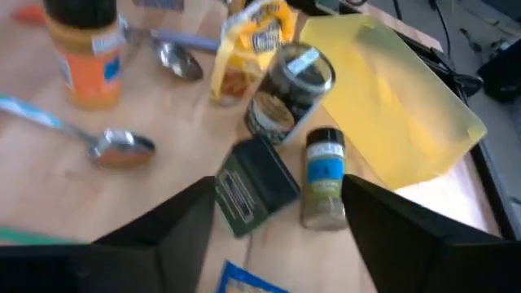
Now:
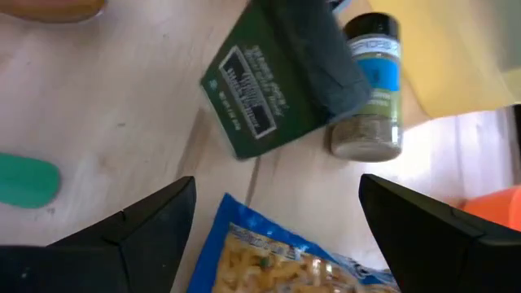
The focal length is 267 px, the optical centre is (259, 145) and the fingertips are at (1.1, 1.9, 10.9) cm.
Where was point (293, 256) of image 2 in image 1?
out of view
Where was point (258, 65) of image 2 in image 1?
[238, 181]
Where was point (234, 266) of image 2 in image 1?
out of view
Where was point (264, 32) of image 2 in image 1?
[238, 165]
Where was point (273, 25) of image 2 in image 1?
[241, 163]
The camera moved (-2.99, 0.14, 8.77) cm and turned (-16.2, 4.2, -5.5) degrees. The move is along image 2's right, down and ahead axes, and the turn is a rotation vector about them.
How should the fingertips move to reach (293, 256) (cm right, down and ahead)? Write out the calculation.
Match in image 1: out of view, so can't triangulate
Estimated depth ~ 11.3 cm
Right of the camera = (x - centre x) * depth / focal length = (293 - 259) * 11.3 / 267 = 1.4 cm
Down from the camera = (y - centre y) * depth / focal length = (256 - 145) * 11.3 / 267 = 4.7 cm
From the fingertips = (right, down, depth) - fingertips = (1.4, 4.7, 11.3) - (1.1, 1.9, 10.9) = (0.3, 2.8, 0.4) cm
If I closed now, would that point be between the fingertips? no
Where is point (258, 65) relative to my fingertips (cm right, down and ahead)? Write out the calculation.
Match in image 1: (238, 181)
Lens distortion: small
Without the rotation = (238, 181) rotated by (16.2, -4.2, 5.5) degrees = (218, 102)
Parallax in x = 218 - 258 = -40 px
Pixels from centre = 218 - 259 = -41 px
Depth = (focal length * move right - pixels from centre * move ahead) / parallax = (267 * (-2.99) - (-41) * 8.77) / (-40) = (-798.33 - (-359.57)) / (-40) = -438.76 / (-40) = 11.0 cm
Right of the camera = (x - centre x) * depth / focal length = (258 - 259) * 11.0 / 267 = 0.0 cm
Down from the camera = (y - centre y) * depth / focal length = (65 - 145) * 11.0 / 267 = -3.3 cm
From the fingertips = (right, down, depth) - fingertips = (0.0, -3.3, 11.0) - (1.1, 1.9, 10.9) = (-1.1, -5.2, 0.1) cm
If I closed now, would that point be between the fingertips? no
